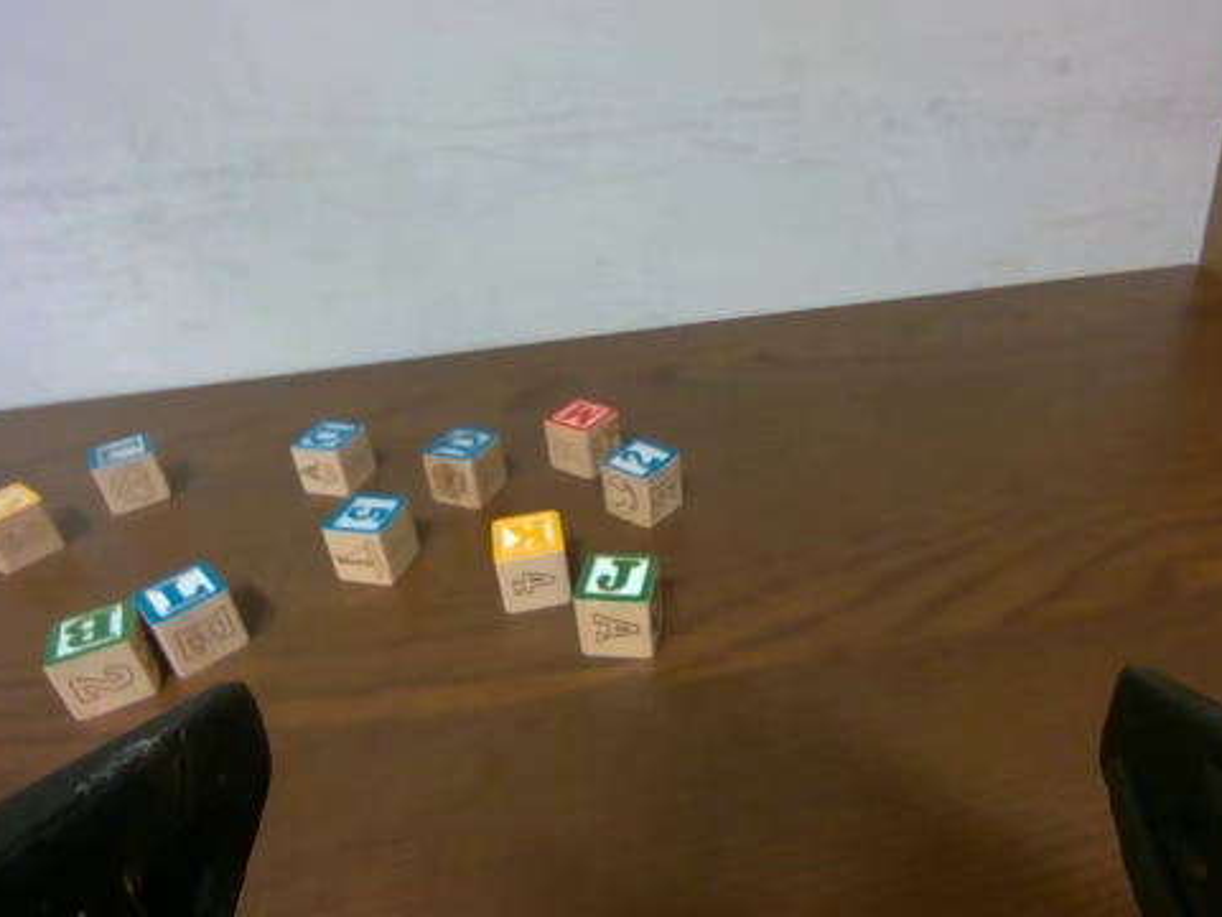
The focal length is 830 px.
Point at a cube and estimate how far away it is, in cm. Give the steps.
Location: (103, 671)
Edges: (81, 615), (116, 708)
Size in the image = √((116 - 81)² + (708 - 615)²) = 99 px
Actual size ≈ 4.0 cm
Distance from the camera = focal length · actual size / size in the image = 830 · 4.0 / 99 = 33.5 cm
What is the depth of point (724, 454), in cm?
46.1
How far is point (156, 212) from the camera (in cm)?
52.9
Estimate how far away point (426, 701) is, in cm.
32.2
